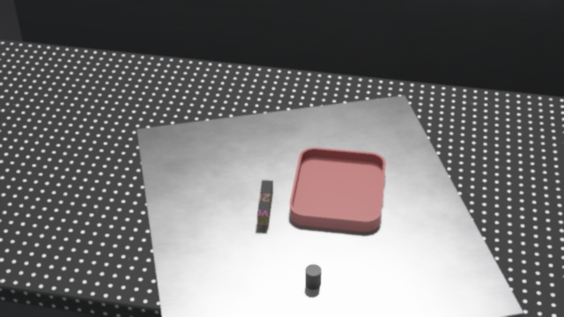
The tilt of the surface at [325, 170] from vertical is 90°.
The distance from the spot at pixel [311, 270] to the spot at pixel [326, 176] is 19.3 centimetres.
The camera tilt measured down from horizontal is 39°.
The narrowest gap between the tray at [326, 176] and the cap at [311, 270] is 8.5 centimetres.
